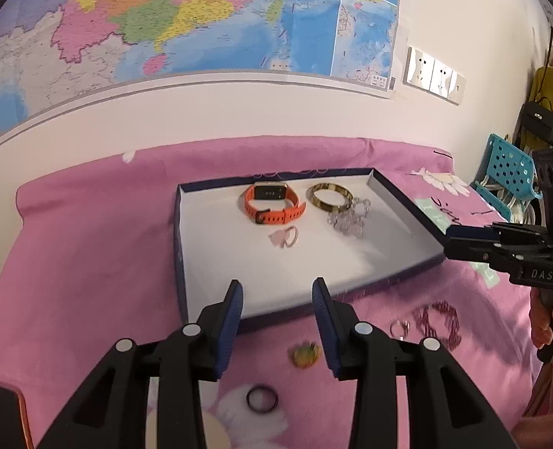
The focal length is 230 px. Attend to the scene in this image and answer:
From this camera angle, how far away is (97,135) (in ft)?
0.88

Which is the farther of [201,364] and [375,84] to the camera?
[375,84]

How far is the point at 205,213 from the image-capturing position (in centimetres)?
27.0

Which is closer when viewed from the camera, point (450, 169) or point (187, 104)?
point (187, 104)

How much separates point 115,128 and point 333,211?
349mm

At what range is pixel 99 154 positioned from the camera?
28.7cm

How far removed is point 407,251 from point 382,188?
123 millimetres

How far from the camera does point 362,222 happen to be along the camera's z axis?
267 mm

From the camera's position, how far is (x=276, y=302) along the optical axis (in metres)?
0.19

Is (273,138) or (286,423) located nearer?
(286,423)

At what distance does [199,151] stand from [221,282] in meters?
0.22

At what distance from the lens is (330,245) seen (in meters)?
0.25

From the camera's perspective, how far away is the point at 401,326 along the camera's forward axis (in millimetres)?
179

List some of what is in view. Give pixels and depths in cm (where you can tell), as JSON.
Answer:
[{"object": "small pink ring", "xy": [284, 238]}, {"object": "mottled bangle", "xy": [330, 196]}, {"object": "clear bead bracelet", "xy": [349, 218]}, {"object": "shallow white tray", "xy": [199, 224], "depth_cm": 25.5}, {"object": "dark red bead bracelet", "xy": [438, 323]}, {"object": "pink flowered cloth", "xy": [85, 247], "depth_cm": 21.1}]

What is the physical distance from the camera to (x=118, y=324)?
6.08 inches

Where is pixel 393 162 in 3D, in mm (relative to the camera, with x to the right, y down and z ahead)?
(261, -138, 460)

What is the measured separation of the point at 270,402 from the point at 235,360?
4.2 centimetres

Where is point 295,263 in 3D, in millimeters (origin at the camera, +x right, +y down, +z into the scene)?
(19, 39, 228)
